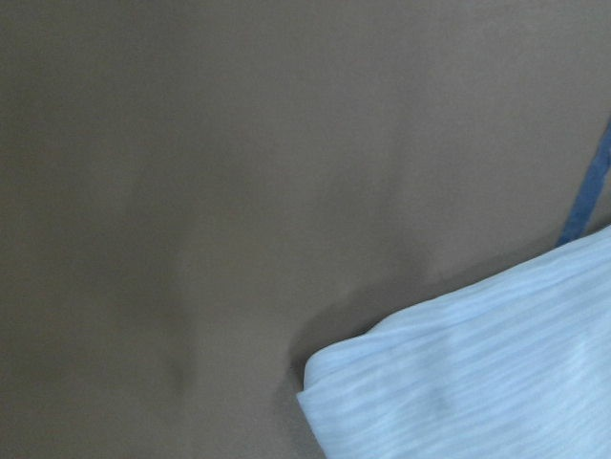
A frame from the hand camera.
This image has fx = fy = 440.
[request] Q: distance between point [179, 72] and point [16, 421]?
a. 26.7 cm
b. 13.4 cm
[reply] b.
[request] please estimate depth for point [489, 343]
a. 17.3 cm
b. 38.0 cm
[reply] a.
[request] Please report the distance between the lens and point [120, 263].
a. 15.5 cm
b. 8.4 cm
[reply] a.
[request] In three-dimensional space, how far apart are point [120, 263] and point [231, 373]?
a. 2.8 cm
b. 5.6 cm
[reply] b.
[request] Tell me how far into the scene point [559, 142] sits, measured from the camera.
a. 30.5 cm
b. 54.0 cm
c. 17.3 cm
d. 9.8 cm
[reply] c.
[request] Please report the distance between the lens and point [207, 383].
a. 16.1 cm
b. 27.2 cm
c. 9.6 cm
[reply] a.
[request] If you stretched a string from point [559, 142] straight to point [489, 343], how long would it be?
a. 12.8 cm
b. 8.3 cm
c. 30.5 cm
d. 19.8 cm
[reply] b.
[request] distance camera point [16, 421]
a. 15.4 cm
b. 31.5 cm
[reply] a.
